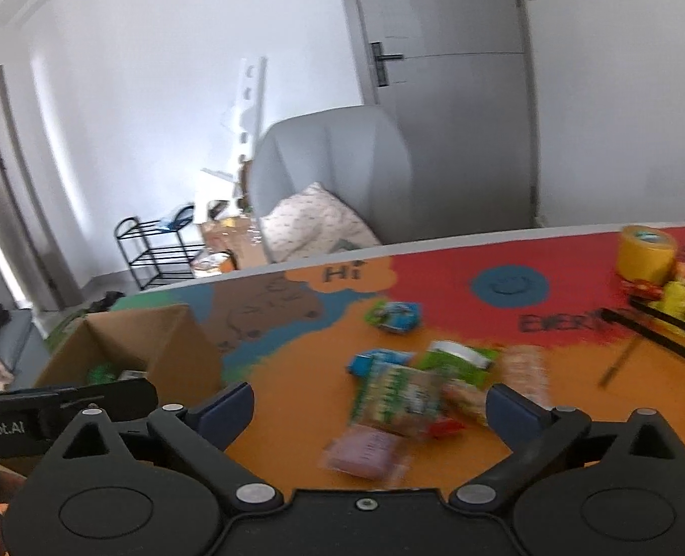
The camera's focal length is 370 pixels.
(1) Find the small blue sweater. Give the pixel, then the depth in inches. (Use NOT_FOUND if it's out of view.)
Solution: NOT_FOUND
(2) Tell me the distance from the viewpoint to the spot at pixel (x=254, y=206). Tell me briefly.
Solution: 41.4 inches from the camera.
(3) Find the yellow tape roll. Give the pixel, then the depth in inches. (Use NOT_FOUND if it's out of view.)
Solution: (x=645, y=253), 13.2 inches
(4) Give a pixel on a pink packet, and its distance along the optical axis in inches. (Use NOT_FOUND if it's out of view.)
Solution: (x=363, y=451), 9.7 inches
